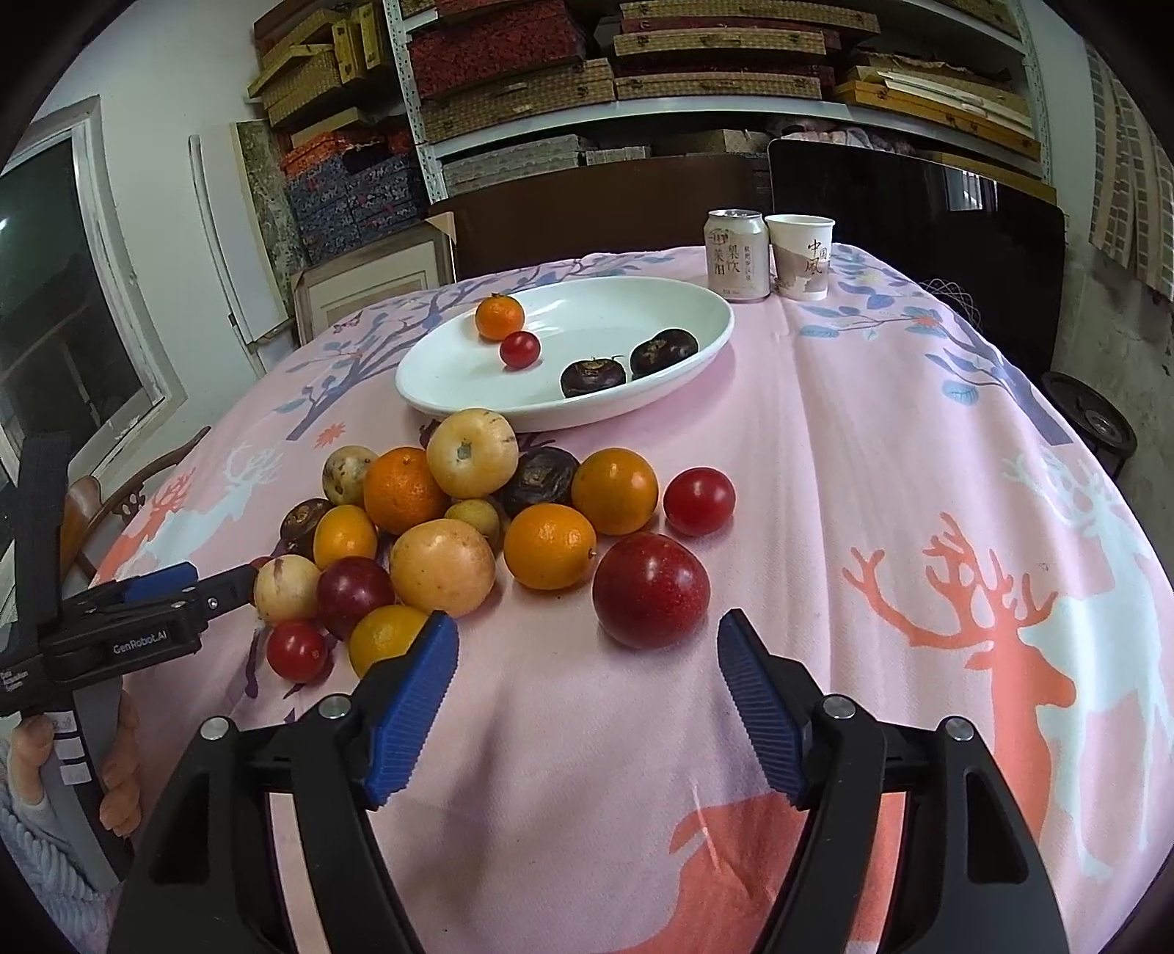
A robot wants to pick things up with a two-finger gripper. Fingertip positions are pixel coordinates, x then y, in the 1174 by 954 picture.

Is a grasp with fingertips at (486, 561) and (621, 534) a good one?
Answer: No

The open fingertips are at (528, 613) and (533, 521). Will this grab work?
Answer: Yes

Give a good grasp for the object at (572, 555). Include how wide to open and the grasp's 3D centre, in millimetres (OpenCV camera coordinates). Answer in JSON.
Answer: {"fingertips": [[544, 638], [555, 499]], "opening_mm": 73, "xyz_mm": [-16, 25, 186]}

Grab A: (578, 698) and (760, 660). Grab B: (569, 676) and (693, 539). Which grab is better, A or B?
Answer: B

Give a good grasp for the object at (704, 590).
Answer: [[573, 627], [737, 591]]

